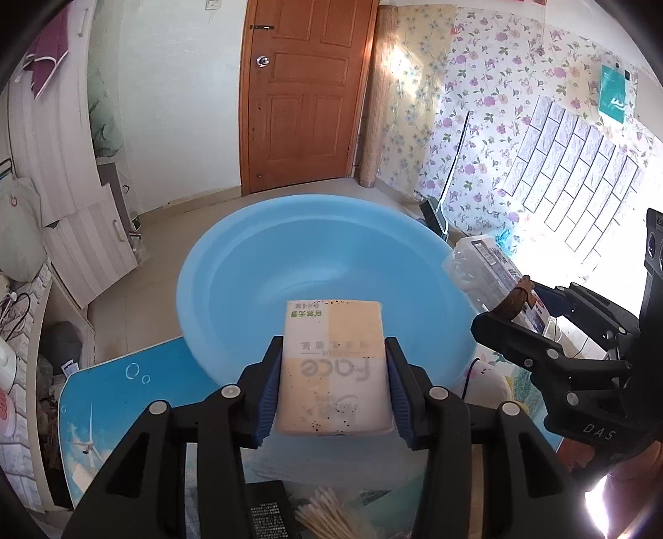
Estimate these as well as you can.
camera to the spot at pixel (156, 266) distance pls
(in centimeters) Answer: about 103.9 cm
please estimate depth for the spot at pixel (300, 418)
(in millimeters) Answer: about 88 mm
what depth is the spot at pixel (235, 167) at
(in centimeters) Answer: about 141.0 cm
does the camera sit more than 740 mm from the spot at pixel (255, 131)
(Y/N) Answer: Y
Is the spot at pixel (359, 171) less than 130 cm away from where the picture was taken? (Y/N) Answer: N
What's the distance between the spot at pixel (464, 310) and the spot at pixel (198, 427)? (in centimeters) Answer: about 19.9 cm
